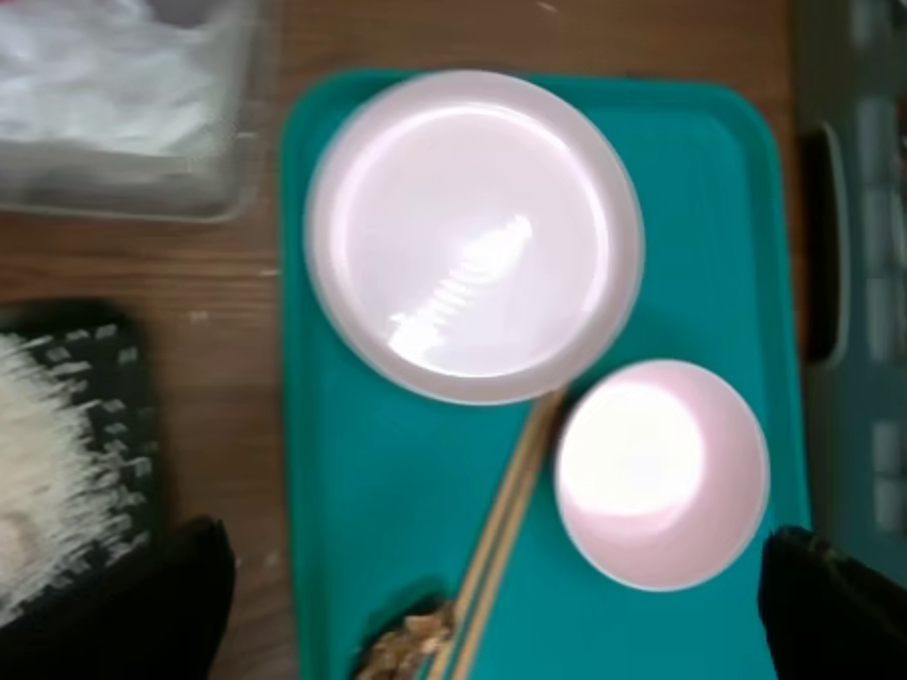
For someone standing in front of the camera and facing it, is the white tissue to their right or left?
right

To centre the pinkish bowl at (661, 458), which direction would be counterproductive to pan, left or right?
left

